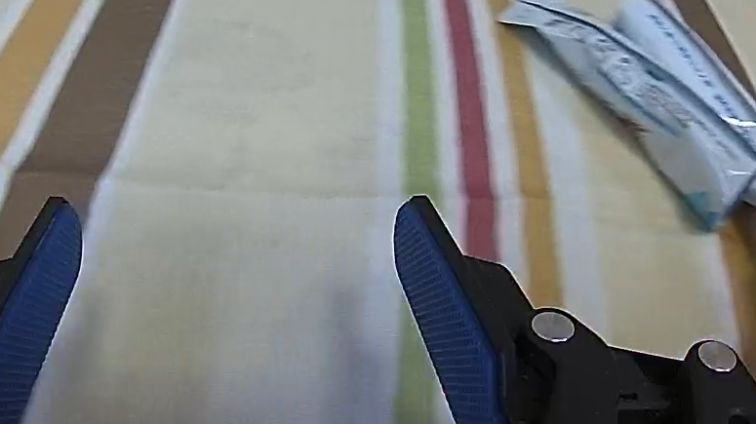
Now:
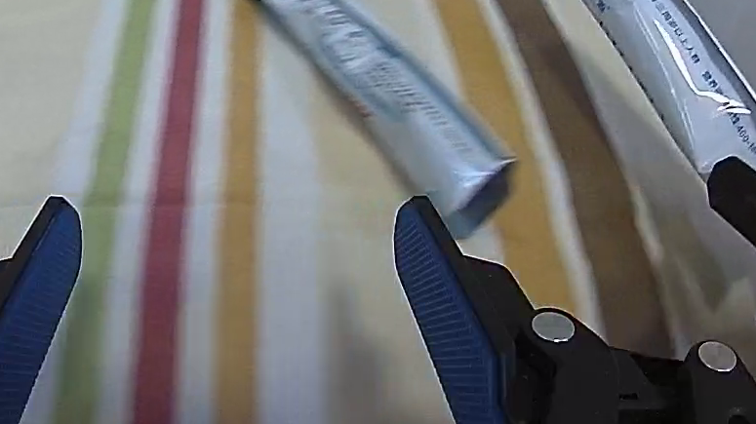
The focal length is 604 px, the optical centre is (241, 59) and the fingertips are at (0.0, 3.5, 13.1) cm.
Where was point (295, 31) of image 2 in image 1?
[564, 56]
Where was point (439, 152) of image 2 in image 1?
[713, 162]
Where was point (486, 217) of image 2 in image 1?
[720, 221]
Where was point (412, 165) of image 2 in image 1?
[678, 173]
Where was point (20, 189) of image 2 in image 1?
[340, 182]
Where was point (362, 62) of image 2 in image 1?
[636, 85]
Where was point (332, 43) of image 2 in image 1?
[608, 68]
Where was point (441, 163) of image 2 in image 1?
[713, 172]
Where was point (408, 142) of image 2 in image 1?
[684, 154]
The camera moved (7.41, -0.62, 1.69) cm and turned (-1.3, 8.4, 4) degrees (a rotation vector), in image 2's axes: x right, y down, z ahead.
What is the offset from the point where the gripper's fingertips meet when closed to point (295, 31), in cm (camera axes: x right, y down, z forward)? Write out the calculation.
Same point in image 1: (564, 56)
Lens distortion: too large to triangulate
Depth by eye ≈ 21.6 cm
Right of the camera = (x - centre x) · depth / focal length = (295 - 241) · 21.6 / 604 = 1.9 cm
Down from the camera = (y - centre y) · depth / focal length = (31 - 59) · 21.6 / 604 = -1.0 cm
Offset = (right, down, depth) - fingertips = (1.9, -1.0, 21.6) - (0.0, 3.5, 13.1) = (1.9, -4.5, 8.5) cm
Between the fingers? no
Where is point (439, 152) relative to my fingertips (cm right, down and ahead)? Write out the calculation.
Same point in image 1: (713, 162)
Lens distortion: too large to triangulate
Depth by eye ≈ 15.9 cm
Right of the camera ≈ 5.5 cm
Down from the camera ≈ 2.6 cm
Offset = (right, down, depth) - fingertips = (5.5, 2.6, 15.9) - (0.0, 3.5, 13.1) = (5.5, -0.9, 2.8) cm
Between the fingers? no
